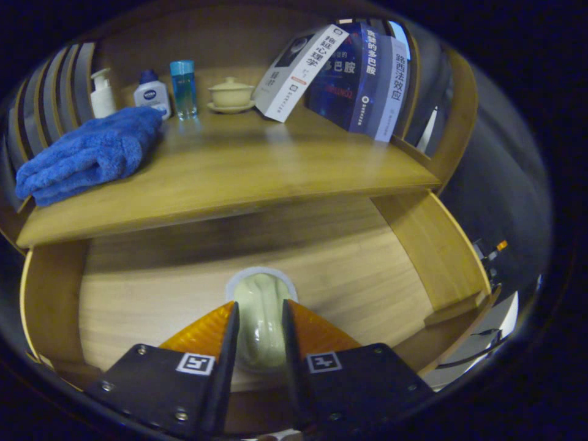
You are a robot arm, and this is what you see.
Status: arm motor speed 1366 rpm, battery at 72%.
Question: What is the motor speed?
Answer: The arm motor speed is 1366 rpm.

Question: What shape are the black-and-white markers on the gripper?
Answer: Square

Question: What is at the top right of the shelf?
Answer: There are some books with Chinese writing on their spines.

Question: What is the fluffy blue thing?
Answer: A folded towel

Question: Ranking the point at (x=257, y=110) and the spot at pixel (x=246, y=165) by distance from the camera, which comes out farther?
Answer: Farther: the point at (x=257, y=110)

